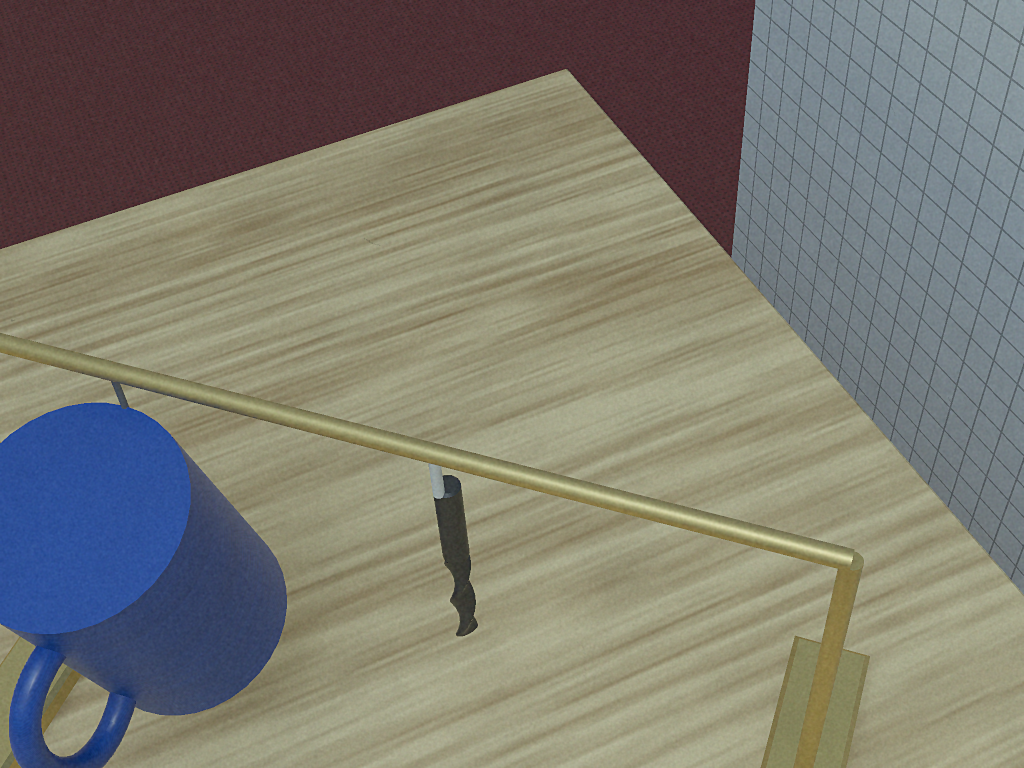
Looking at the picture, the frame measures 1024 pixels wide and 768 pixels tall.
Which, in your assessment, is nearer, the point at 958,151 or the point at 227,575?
the point at 227,575

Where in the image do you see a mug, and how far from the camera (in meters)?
(126, 575), 0.411 meters

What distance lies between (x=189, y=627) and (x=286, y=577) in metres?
0.147

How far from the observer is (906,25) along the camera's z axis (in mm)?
736

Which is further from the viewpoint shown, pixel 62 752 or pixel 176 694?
pixel 62 752

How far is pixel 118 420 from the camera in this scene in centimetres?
43.7

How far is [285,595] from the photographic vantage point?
50.9 cm

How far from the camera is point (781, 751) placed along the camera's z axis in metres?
0.508

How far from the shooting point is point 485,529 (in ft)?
1.964

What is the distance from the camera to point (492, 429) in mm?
637

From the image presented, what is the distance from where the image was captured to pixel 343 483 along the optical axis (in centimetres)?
62.0

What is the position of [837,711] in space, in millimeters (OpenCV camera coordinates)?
(125, 125, 518)

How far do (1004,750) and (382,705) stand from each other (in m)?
0.242

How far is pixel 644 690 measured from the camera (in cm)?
54.2

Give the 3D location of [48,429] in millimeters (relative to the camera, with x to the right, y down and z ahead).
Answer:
(-150, 15, 439)

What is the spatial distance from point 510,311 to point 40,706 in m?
0.334

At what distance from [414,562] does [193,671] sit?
5.68 inches

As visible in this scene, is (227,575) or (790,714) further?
(790,714)
